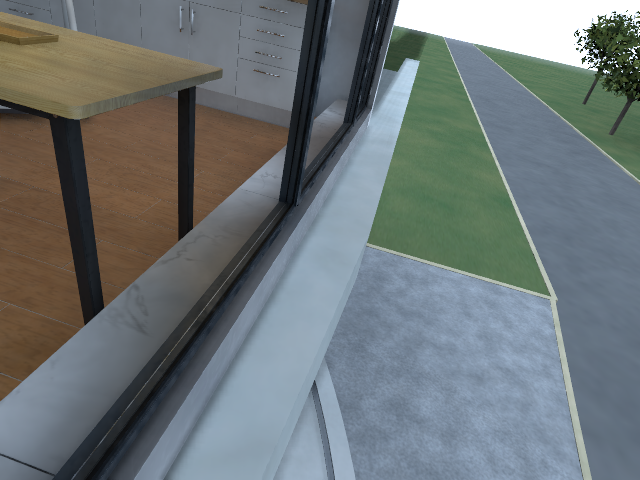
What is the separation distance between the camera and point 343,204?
2188mm

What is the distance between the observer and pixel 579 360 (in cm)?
913.7

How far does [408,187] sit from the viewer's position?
15.78 metres

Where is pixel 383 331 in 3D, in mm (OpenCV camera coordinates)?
(1364, 1965, 8624)

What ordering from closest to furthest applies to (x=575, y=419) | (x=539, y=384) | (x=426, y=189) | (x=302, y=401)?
1. (x=302, y=401)
2. (x=575, y=419)
3. (x=539, y=384)
4. (x=426, y=189)

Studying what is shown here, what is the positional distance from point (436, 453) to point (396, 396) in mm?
1115

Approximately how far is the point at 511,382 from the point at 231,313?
849.6 cm

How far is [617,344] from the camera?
9901 millimetres

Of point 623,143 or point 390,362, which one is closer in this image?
point 390,362

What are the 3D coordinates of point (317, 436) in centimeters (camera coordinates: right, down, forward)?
(-0.9, 67.9, 138.8)

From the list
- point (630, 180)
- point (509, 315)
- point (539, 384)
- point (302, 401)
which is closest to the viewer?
point (302, 401)

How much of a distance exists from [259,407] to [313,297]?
1.635ft

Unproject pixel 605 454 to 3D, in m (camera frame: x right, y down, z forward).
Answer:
(5.078, 3.815, 7.143)

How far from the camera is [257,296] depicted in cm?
126.3

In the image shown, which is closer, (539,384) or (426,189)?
(539,384)

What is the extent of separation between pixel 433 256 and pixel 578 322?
398.0 cm

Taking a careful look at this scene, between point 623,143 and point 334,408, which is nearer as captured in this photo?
point 334,408

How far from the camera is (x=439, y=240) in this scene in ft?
41.25

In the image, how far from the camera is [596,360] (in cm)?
924.7

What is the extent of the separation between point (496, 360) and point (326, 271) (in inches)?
322.37

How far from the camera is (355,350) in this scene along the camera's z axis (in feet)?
26.29

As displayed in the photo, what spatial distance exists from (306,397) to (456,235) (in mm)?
12490

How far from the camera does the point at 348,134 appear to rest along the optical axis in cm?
273.6
